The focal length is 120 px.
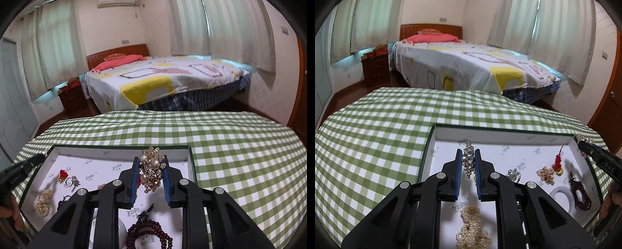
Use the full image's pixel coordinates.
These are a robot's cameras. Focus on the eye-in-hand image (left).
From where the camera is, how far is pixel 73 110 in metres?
1.769

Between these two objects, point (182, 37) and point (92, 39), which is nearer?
point (182, 37)

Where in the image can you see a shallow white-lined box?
(114, 151)

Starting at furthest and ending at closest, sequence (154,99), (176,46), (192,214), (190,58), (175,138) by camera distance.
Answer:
(176,46) > (190,58) > (154,99) > (175,138) > (192,214)

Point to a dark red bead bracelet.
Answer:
(150, 232)

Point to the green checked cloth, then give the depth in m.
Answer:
(239, 153), 0.181 m

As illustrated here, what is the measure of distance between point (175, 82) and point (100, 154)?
1.343ft

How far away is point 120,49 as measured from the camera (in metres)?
1.998

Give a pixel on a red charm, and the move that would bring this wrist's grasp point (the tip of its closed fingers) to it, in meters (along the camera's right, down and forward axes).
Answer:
[63, 175], offset (-0.185, 0.058, 0.060)

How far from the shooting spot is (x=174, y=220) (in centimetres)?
11.8

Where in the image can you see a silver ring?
[74, 181]

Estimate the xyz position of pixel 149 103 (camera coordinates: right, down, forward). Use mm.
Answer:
(1, -111, 451)

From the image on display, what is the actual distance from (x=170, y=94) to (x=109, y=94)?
0.273 meters

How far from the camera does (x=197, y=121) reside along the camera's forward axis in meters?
0.300

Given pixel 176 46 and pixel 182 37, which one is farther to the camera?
pixel 176 46

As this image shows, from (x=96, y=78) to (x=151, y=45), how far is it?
2017mm

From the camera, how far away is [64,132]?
33.9cm

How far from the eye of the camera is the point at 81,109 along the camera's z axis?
1.840 meters

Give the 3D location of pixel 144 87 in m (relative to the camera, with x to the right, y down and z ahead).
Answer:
(-0.019, -0.161, 0.418)

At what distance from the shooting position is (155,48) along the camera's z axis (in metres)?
2.081

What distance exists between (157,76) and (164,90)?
0.080 metres

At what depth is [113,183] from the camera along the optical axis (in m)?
0.076
